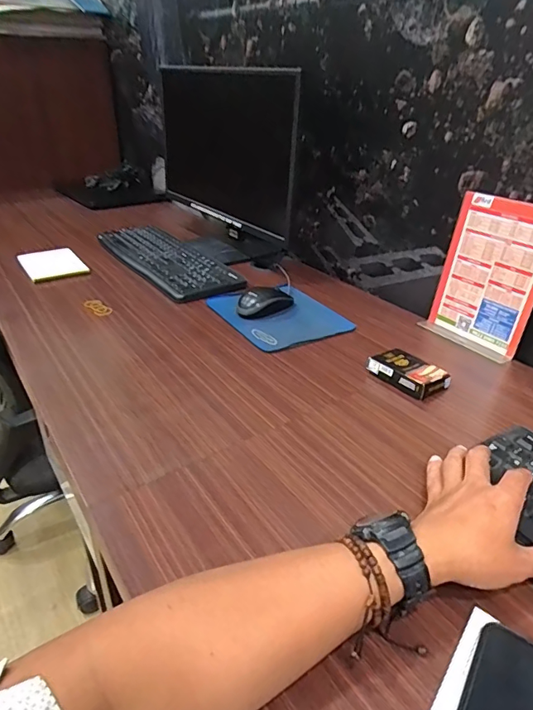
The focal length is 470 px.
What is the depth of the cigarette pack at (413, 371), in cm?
62.8
